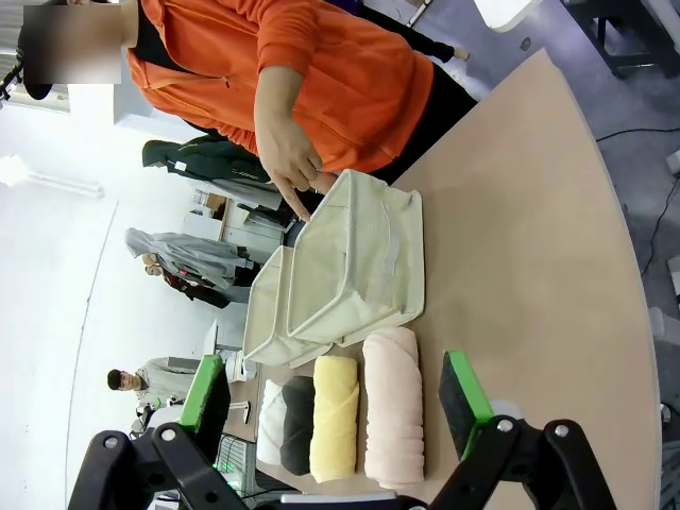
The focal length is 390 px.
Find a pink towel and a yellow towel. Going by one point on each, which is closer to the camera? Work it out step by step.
Pink towel: pixel (395, 459), depth ≈ 43.4 cm
Yellow towel: pixel (336, 385), depth ≈ 62.8 cm
Compare the depths: 43.4 < 62.8
Answer: pink towel
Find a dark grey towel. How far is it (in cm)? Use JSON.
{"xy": [299, 390], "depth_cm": 76.0}
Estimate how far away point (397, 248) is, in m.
0.562
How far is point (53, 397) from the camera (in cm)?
347.6
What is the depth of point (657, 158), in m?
0.835
